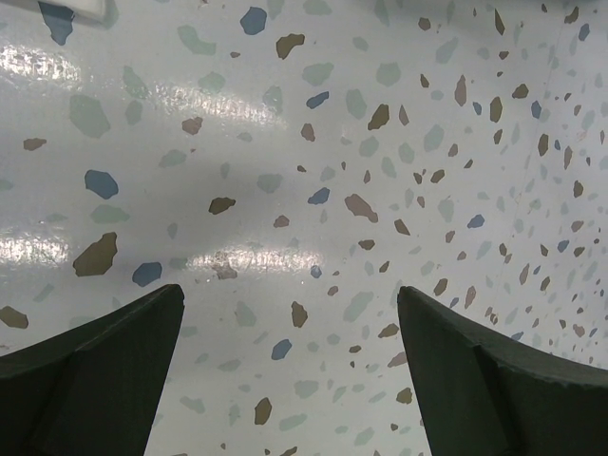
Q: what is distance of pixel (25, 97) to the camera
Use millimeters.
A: Around 158 mm.
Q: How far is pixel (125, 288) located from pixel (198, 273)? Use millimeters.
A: About 37 mm apart.
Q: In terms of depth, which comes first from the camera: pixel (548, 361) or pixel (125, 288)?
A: pixel (548, 361)
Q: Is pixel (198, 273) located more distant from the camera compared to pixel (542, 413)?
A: Yes
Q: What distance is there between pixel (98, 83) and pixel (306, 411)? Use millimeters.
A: Straight line: 240 mm.
